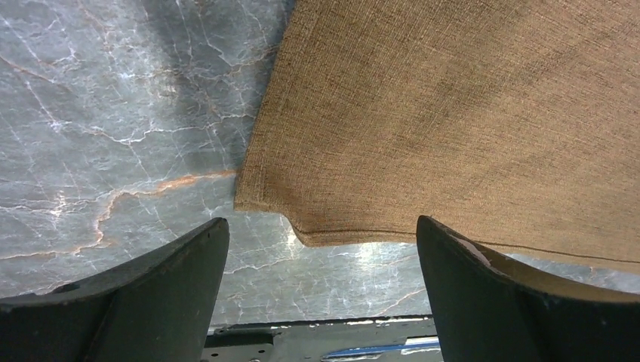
Fingertips to the brown napkin @ [450, 108]: how far in inches? Digits only.
3.5
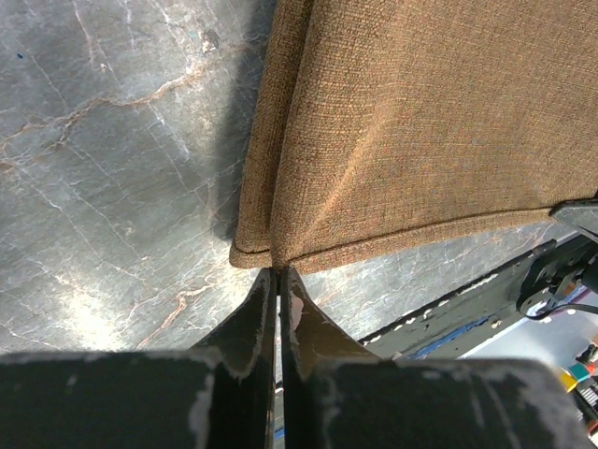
Fingertips to the cloth @ [441, 105]: how far in inches? Digits only.
4.1
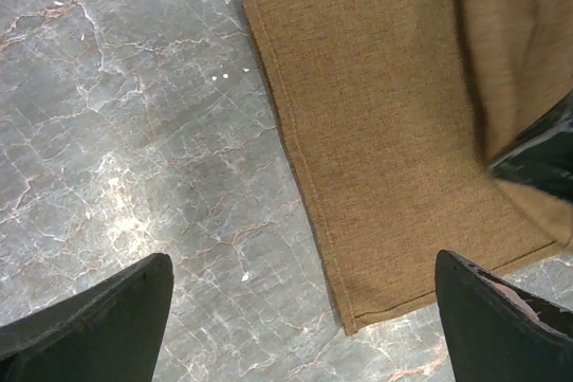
Fingertips to the brown napkin @ [361, 46]: how far in inches? Digits only.
8.0
